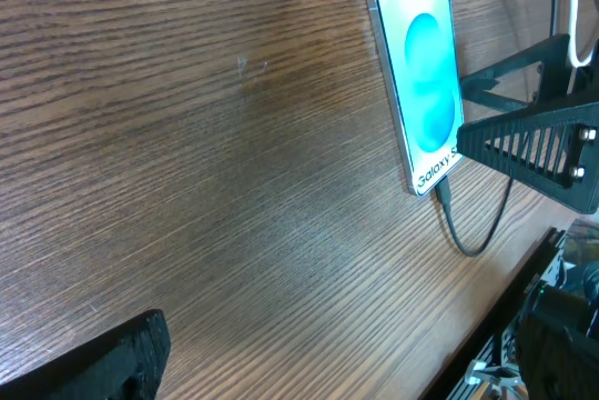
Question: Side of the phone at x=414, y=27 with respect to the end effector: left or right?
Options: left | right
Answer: right

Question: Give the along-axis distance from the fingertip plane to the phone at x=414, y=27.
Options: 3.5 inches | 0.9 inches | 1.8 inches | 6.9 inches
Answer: 6.9 inches

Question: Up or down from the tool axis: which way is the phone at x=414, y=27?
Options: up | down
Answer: up

